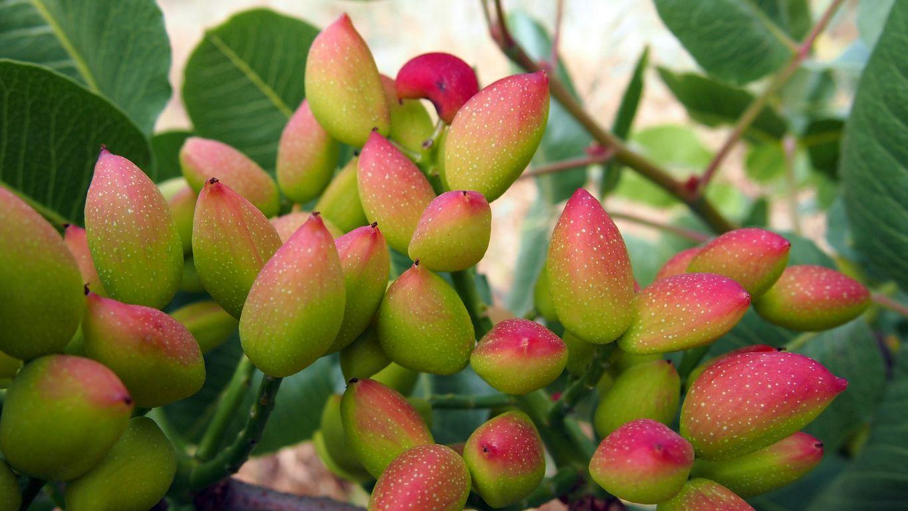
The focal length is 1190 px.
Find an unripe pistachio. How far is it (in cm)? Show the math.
Position in the image: (754, 402)
Opposite edges: (681, 428), (843, 379)
Size in the image = √((843 − 681)² + (428 − 379)²) = 169 px
Physical size ≈ 2.1 cm
Depth = focal length × physical size ÷ size in the image = 1190 × 2.1 ÷ 169 = 14.8 cm
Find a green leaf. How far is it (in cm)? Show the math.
Position in the image: (248, 80)
Opposite edges: (224, 141), (275, 12)
Size in the image = √((275 − 224)² + (141 − 12)²) = 139 px
Physical size ≈ 2.6 cm
Depth = focal length × physical size ÷ size in the image = 1190 × 2.6 ÷ 139 = 22.3 cm
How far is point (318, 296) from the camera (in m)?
0.138
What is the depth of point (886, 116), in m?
0.191
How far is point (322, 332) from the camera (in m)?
0.141
